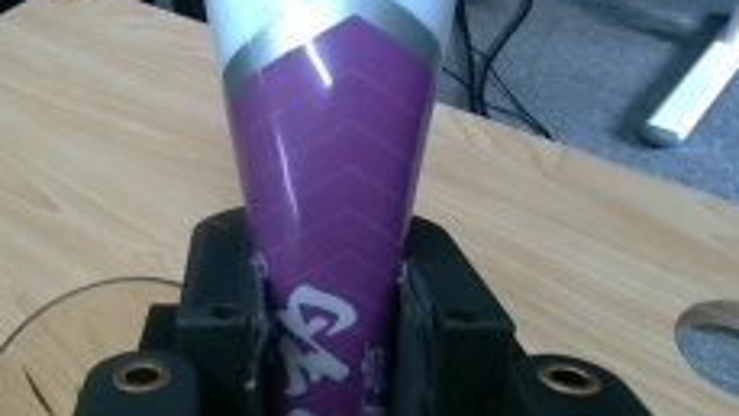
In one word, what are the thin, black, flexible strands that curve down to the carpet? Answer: Cables
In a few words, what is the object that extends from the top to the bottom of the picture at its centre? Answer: A purple and white tube
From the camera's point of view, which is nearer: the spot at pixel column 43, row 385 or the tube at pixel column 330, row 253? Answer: tube
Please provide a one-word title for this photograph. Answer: Grasp
